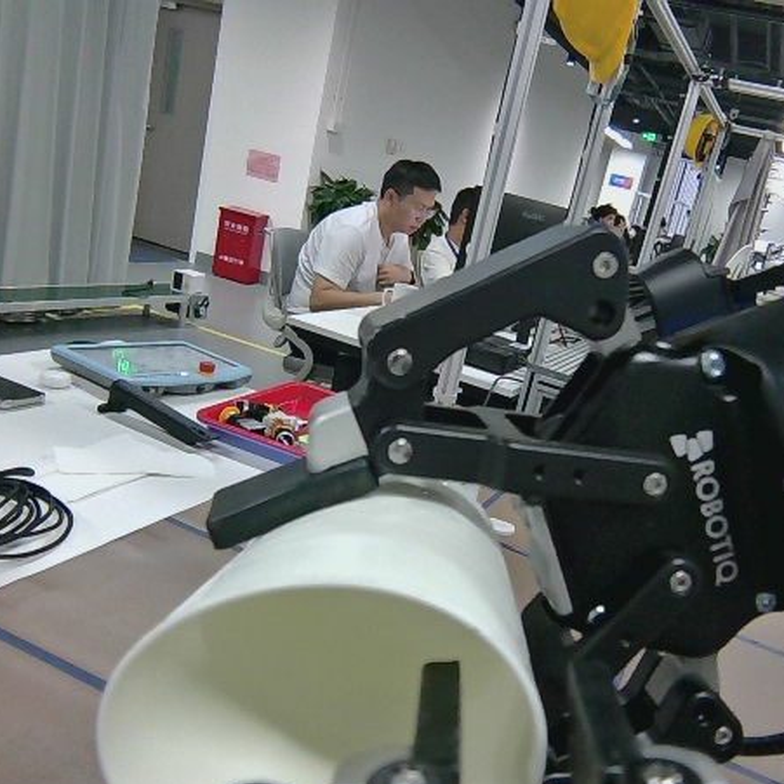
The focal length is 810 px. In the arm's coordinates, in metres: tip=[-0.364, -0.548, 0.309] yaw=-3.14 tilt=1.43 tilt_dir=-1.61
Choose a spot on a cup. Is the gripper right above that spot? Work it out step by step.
Cup: at (279, 678)
Spot straight below the gripper: (529, 709)
Offset right in the picture ≈ -0.049 m
Offset up in the picture ≈ -0.001 m
Picture right, in the arm's axes = (cos(yaw), sin(yaw)) = (cos(-3.14), sin(-3.14)) = (-1.000, -0.002)
Picture up, in the arm's axes = (-sin(yaw), cos(yaw)) = (0.002, -1.000)
Move = offset right · picture right + offset up · picture up = -0.049 · (-1.000, -0.002) + (-0.001) · (0.002, -1.000) = (0.049, 0.001) m
New position = tip + move = (-0.364, -0.548) + (0.049, 0.001) = (-0.315, -0.547) m
Length of the move = √(0.049² + 0.001²) = 0.049 m
Lined up (within 0.02 m)? 0.049 ≥ 0.02, so no
